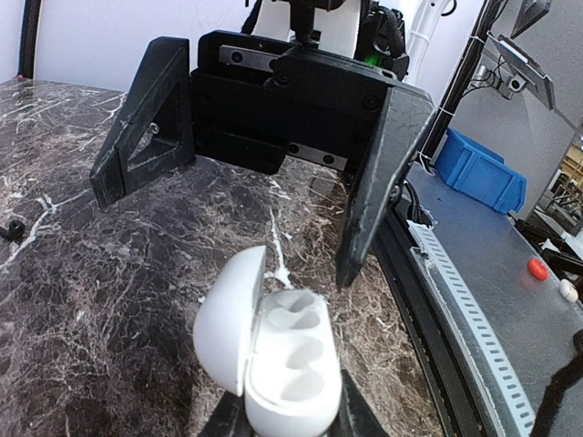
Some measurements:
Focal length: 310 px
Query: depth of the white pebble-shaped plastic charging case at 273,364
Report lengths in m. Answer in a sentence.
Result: The camera is separated from the white pebble-shaped plastic charging case at 273,364 by 0.071m.
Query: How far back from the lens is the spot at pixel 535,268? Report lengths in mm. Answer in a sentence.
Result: The z-distance from the camera to the spot at pixel 535,268 is 430mm.
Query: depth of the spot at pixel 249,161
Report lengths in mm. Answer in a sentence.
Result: The z-distance from the camera to the spot at pixel 249,161 is 162mm.
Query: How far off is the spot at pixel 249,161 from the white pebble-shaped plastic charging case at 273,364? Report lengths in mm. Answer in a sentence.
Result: Measured point to point, the white pebble-shaped plastic charging case at 273,364 and the spot at pixel 249,161 are 114mm apart.
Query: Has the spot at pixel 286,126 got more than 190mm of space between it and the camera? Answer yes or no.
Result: no
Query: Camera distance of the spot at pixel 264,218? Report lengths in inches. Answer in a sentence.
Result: From where the picture was taken, the spot at pixel 264,218 is about 12.7in away.
